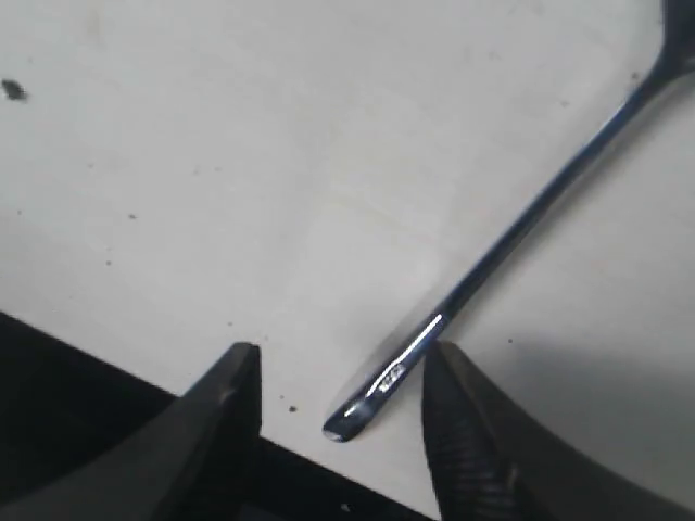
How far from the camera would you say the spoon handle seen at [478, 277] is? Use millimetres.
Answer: 132 mm.
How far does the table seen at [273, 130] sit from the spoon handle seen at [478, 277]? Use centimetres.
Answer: 6.1 cm.
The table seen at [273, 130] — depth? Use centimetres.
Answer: 12.8 cm.
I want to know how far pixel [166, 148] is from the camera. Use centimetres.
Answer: 13.8 cm.
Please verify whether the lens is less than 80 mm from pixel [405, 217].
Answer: No.
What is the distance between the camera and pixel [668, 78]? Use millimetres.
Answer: 100 mm.
